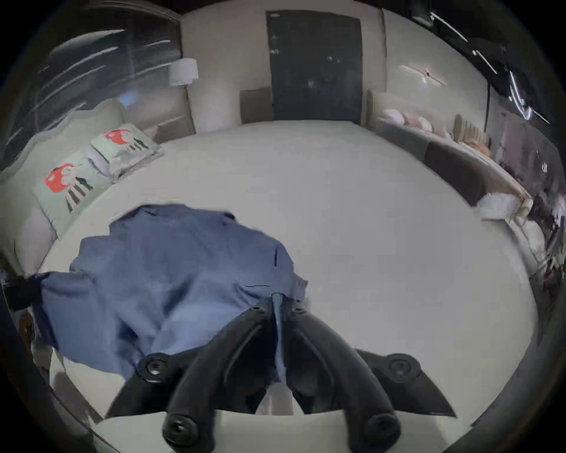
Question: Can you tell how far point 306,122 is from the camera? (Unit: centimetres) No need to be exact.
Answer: around 95cm

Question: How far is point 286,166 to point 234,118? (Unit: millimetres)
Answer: around 2476mm

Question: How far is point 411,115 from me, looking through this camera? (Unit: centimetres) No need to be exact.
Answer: around 165cm

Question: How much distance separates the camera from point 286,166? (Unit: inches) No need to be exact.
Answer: around 16in

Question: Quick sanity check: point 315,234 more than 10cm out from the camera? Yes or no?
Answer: yes

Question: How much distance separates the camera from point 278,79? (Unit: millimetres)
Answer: around 1842mm

